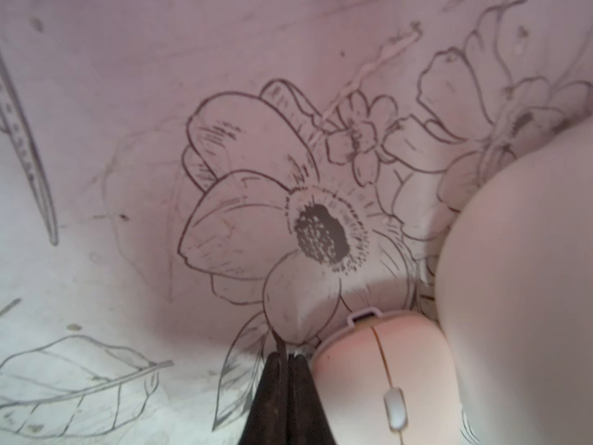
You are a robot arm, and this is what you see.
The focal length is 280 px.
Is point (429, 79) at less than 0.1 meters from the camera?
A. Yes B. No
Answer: A.
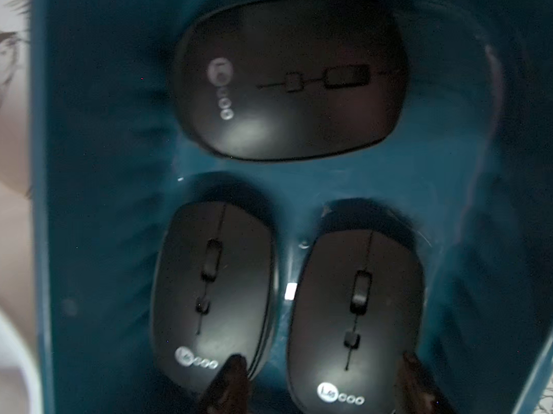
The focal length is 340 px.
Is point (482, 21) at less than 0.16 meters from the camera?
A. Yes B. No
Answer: A.
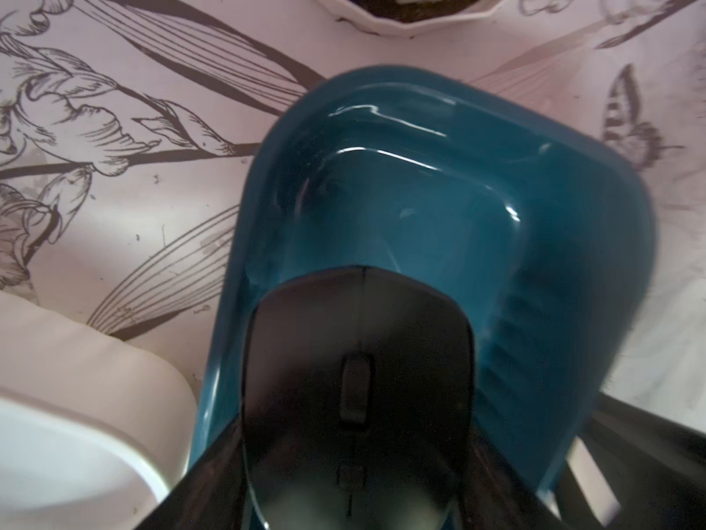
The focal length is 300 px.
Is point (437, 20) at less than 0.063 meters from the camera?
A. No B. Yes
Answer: A.
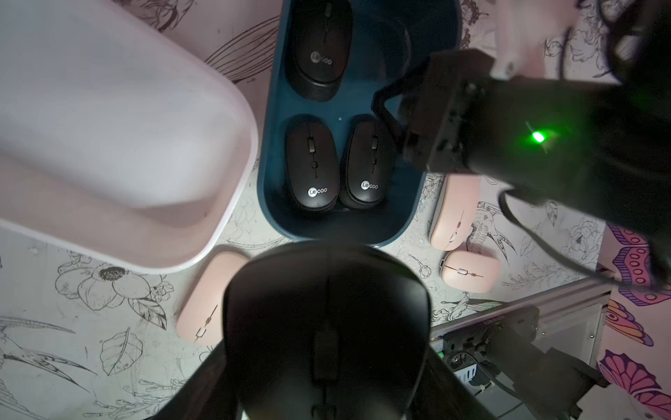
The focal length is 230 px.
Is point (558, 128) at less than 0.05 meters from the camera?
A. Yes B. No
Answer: B.
